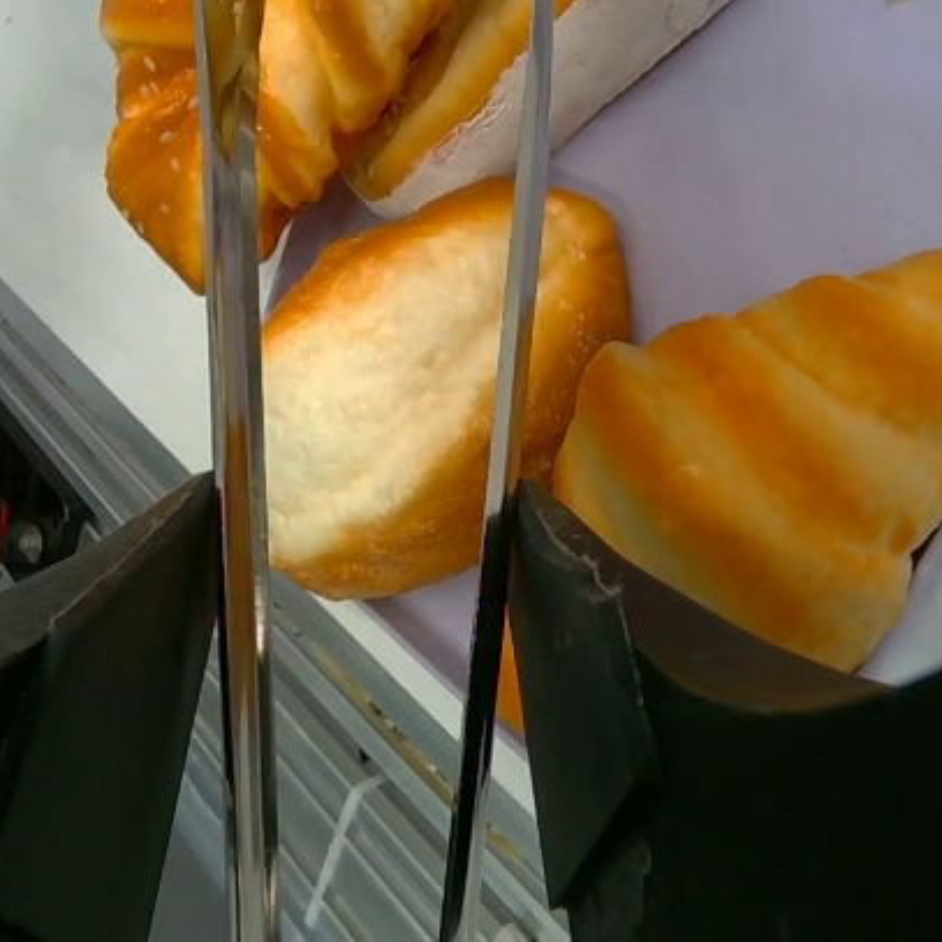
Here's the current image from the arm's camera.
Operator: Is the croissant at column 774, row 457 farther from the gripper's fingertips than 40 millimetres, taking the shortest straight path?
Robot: yep
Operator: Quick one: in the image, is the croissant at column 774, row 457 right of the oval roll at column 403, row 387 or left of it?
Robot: right
